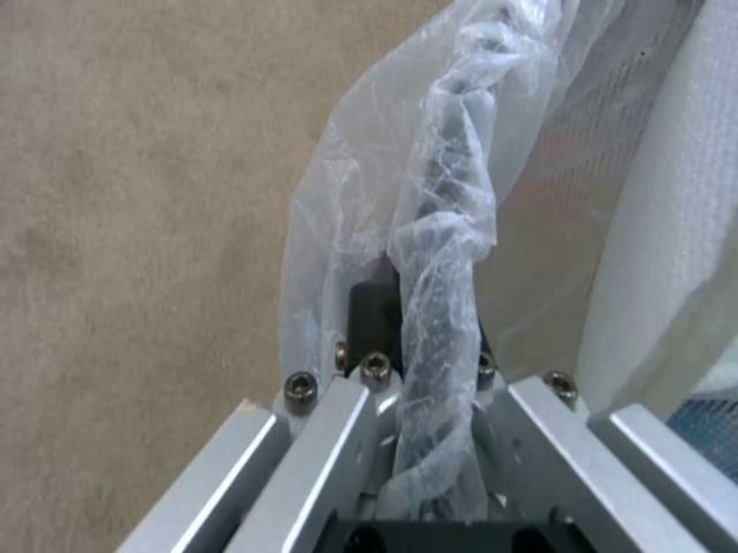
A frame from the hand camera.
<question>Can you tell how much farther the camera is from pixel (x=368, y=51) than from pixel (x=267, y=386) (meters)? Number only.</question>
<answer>0.249</answer>
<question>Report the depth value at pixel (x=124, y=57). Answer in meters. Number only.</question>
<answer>0.556</answer>
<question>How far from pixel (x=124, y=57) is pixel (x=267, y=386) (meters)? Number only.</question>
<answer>0.449</answer>
